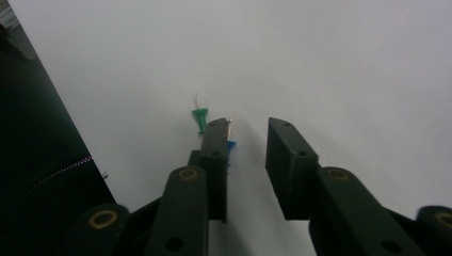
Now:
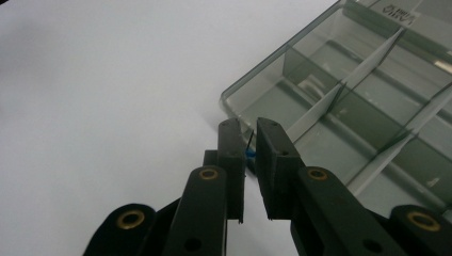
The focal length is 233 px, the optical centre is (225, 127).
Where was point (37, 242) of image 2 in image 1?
[127, 16]
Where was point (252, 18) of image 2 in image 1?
out of view
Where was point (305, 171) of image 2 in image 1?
on the gripper
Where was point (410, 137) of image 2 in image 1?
out of view
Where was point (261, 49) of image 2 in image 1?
out of view
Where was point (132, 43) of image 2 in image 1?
out of view
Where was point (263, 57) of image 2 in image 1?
out of view
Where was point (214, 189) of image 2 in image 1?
on the gripper
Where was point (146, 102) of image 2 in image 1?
out of view
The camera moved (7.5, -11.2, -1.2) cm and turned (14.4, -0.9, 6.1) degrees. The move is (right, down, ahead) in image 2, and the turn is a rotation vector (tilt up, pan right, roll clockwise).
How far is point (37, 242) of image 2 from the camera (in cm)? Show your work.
Match in image 1: (127, 16)
Lens distortion: small
Without the rotation = (127, 16) rotated by (-14.4, 0.9, -6.1) degrees = (131, 91)
Shift in y = 91 - 242 = -151 px
Pixels from centre = 91 - 127 = -36 px
Depth = (focal length * move down - pixels from centre * move ahead) / shift = (233 * (-11.2) - (-36) * (-1.2)) / (-151) = (-2609.6 - 43.2) / (-151) = -2652.8 / (-151) = 17.6 cm
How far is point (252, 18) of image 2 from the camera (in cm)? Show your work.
Match in image 1: out of view, so can't triangulate
Depth: about 23.6 cm
